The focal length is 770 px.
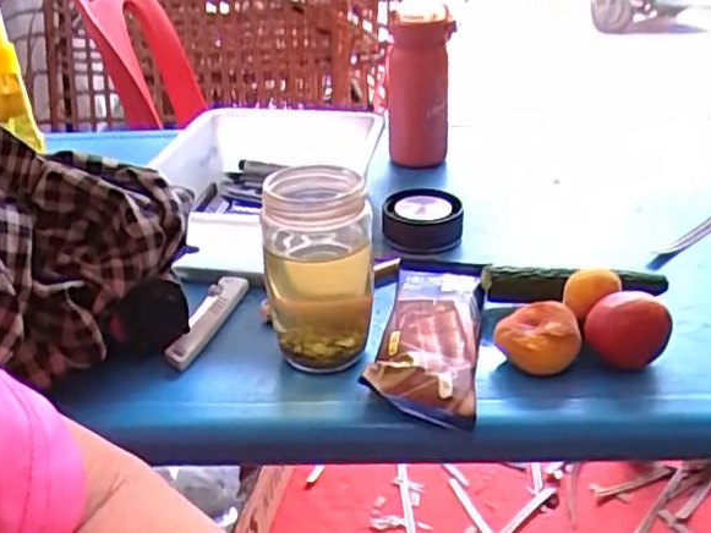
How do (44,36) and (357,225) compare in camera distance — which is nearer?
(357,225)

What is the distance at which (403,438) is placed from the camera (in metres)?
0.50

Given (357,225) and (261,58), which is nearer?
(357,225)

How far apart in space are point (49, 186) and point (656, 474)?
2.994 feet

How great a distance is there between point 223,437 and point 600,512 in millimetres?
705

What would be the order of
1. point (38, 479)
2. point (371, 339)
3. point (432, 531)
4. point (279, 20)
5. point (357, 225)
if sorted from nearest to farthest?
point (38, 479), point (357, 225), point (371, 339), point (432, 531), point (279, 20)

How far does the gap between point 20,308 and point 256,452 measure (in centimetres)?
17.6

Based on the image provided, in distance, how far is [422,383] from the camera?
50.4 cm

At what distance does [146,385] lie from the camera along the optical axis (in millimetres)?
537

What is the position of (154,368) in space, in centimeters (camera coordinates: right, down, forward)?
(-14.5, 7.4, 54.9)

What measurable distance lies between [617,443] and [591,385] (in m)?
0.04

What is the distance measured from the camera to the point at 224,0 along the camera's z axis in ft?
4.38

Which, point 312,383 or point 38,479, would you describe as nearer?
point 38,479

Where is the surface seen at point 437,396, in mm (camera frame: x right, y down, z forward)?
(53, 85, 503)

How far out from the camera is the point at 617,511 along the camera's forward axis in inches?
40.84

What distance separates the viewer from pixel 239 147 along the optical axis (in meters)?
0.81

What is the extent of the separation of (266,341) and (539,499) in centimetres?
62.4

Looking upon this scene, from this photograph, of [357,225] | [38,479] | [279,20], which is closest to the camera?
[38,479]

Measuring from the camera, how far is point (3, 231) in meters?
0.48

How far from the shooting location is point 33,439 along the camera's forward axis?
0.760 ft

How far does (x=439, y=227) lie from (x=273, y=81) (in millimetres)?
911

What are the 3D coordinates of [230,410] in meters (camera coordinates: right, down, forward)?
(-0.085, 0.097, 0.517)

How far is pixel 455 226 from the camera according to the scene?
2.281 feet
